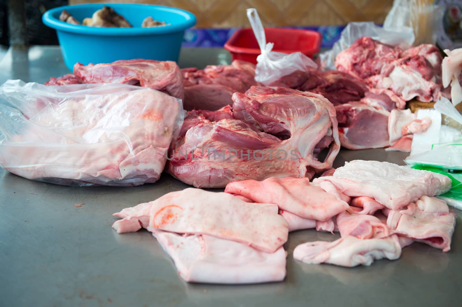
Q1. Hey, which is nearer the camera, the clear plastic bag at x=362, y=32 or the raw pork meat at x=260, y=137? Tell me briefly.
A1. Looks like the raw pork meat.

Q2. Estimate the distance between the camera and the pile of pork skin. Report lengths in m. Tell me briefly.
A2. Around 1.15 m.

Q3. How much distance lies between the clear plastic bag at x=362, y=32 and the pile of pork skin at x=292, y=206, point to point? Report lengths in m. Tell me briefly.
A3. ~0.99 m

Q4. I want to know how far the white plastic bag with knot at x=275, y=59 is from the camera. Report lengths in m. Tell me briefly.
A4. Looks like 1.56 m.

